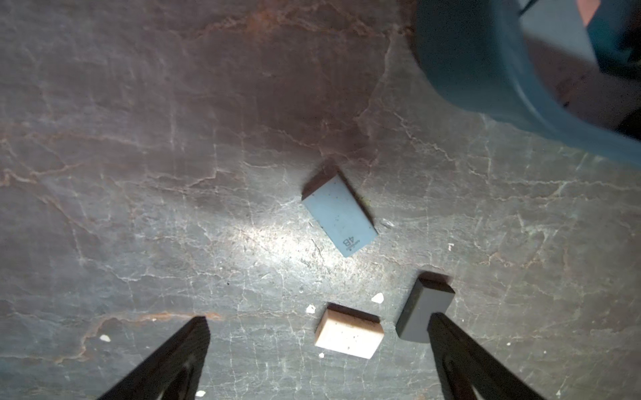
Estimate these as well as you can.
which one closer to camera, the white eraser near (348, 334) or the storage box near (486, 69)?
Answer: the storage box
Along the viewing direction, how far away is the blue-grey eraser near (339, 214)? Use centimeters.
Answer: 12.7cm
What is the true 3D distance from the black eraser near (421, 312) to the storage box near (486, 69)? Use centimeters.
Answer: 14.3cm
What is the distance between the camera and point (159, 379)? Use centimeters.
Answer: 6.7cm
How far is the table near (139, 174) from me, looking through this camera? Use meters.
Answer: 0.122m
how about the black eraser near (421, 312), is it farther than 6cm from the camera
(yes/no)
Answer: yes
